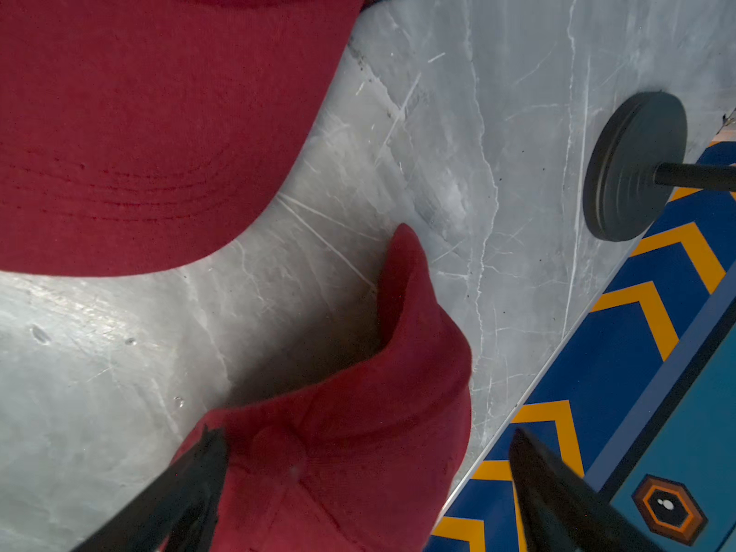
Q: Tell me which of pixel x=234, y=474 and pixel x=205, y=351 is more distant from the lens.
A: Pixel x=205, y=351
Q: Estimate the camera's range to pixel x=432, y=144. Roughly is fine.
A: 18 cm
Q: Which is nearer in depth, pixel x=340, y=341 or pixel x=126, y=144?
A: Pixel x=126, y=144
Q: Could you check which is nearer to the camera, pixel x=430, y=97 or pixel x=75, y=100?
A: Pixel x=75, y=100
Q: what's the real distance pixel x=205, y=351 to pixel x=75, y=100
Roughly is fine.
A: 12 cm
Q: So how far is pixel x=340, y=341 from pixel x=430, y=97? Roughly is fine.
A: 14 cm
